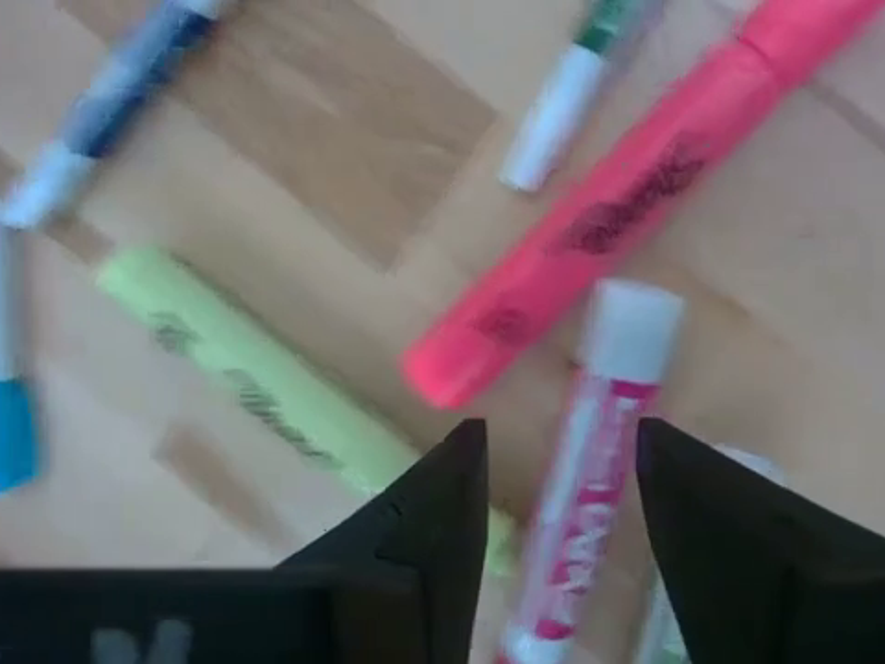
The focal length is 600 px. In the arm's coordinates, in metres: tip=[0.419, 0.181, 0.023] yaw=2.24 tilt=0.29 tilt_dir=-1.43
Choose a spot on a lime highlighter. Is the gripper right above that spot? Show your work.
Lime highlighter: at (255, 391)
Spot straight below the gripper: (574, 406)
Offset right in the picture ≈ -0.074 m
Offset up in the picture ≈ -0.002 m
Picture right, in the arm's axes = (cos(yaw), sin(yaw)) = (cos(2.24), sin(2.24)) = (-0.620, 0.784)
Picture up, in the arm's axes = (-sin(yaw), cos(yaw)) = (-0.784, -0.620)
Move = offset right × picture right + offset up × picture up = -0.074 × (-0.620, 0.784) + (-0.002) × (-0.784, -0.620) = (0.047, -0.057) m
Target = tip + move = (0.419, 0.181) + (0.047, -0.057) = (0.466, 0.124) m
Length of the move = √(0.047² + (-0.057)²) = 0.074 m
Lined up (within 0.02 m)? 0.074 ≥ 0.02, so no
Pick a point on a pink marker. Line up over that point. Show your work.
Pink marker: at (581, 508)
Spot straight below the gripper: (574, 406)
Offset right in the picture ≈ 0.003 m
Offset up in the picture ≈ -0.022 m
Picture right, in the arm's axes = (cos(yaw), sin(yaw)) = (cos(2.24), sin(2.24)) = (-0.620, 0.784)
Picture up, in the arm's axes = (-sin(yaw), cos(yaw)) = (-0.784, -0.620)
Move = offset right × picture right + offset up × picture up = 0.003 × (-0.620, 0.784) + (-0.022) × (-0.784, -0.620) = (0.015, 0.016) m
Target = tip + move = (0.419, 0.181) + (0.015, 0.016) = (0.434, 0.197) m
Length of the move = √(0.015² + 0.016²) = 0.022 m
Lined up to begin with (within 0.02 m)? 0.022 ≥ 0.02, so no
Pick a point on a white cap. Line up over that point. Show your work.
White cap: at (631, 332)
Spot straight below the gripper: (574, 406)
Offset right in the picture ≈ 0.012 m
Offset up in the picture ≈ 0.016 m
Picture right, in the arm's axes = (cos(yaw), sin(yaw)) = (cos(2.24), sin(2.24)) = (-0.620, 0.784)
Picture up, in the arm's axes = (-sin(yaw), cos(yaw)) = (-0.784, -0.620)
Move = offset right × picture right + offset up × picture up = 0.012 × (-0.620, 0.784) + 0.016 × (-0.784, -0.620) = (-0.020, -0.001) m
Target = tip + move = (0.419, 0.181) + (-0.020, -0.001) = (0.399, 0.180) m
Length of the move = √((-0.020)² + (-0.001)²) = 0.02002 m
Lined up to begin with (within 0.02 m)? 0.02002 ≥ 0.02, so no
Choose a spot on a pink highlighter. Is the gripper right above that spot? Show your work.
Pink highlighter: at (631, 185)
Spot straight below the gripper: (574, 406)
Offset right in the picture ≈ 0.010 m
Offset up in the picture ≈ 0.045 m
Picture right, in the arm's axes = (cos(yaw), sin(yaw)) = (cos(2.24), sin(2.24)) = (-0.620, 0.784)
Picture up, in the arm's axes = (-sin(yaw), cos(yaw)) = (-0.784, -0.620)
Move = offset right × picture right + offset up × picture up = 0.010 × (-0.620, 0.784) + 0.045 × (-0.784, -0.620) = (-0.041, -0.020) m
Target = tip + move = (0.419, 0.181) + (-0.041, -0.020) = (0.378, 0.161) m
Length of the move = √((-0.041)² + (-0.020)²) = 0.046 m
Lined up (within 0.02 m)? 0.046 ≥ 0.02, so no
